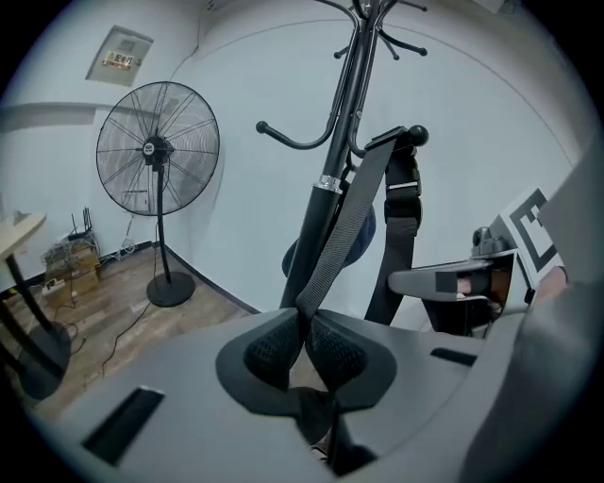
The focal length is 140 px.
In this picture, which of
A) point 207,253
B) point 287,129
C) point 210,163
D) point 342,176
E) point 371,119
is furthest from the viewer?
point 207,253

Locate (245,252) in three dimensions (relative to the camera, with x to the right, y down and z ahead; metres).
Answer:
(-0.364, 0.081, 0.882)

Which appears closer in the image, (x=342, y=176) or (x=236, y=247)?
(x=342, y=176)

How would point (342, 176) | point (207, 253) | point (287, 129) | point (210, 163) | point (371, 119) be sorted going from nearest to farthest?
point (342, 176), point (371, 119), point (287, 129), point (210, 163), point (207, 253)

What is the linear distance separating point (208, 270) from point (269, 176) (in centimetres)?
95.7

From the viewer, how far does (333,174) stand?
21.3 cm

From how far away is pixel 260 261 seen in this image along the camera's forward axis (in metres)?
0.86

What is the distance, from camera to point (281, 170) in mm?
681

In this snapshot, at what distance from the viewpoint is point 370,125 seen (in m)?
0.51

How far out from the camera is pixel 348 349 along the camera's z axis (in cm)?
6.1

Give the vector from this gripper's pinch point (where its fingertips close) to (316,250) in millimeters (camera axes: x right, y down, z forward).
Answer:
(17, -35, 137)

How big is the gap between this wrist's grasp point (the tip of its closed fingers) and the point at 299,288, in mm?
170

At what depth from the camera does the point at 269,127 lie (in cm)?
18.9

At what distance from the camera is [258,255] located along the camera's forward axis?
0.85 meters

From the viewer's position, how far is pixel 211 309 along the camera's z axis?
1.01 meters

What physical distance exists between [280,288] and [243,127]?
1.01 m

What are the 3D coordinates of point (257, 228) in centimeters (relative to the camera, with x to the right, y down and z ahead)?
(-26.4, -6.5, 81.1)

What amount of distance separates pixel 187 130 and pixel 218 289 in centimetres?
121.0

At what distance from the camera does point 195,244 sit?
3.550 ft

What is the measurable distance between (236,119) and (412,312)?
5.083ft

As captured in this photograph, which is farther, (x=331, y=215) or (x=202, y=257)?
(x=202, y=257)

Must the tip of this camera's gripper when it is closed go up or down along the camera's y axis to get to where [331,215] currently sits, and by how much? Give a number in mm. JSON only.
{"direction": "up", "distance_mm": 94}

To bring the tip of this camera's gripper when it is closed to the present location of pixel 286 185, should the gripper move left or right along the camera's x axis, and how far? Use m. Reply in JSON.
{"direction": "left", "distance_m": 0.089}

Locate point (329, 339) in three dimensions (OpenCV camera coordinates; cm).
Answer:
(1.6, 5.8, 7.3)

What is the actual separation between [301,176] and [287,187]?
8.9 cm

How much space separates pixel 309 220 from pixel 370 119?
64.7cm

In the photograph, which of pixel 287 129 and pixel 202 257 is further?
pixel 202 257
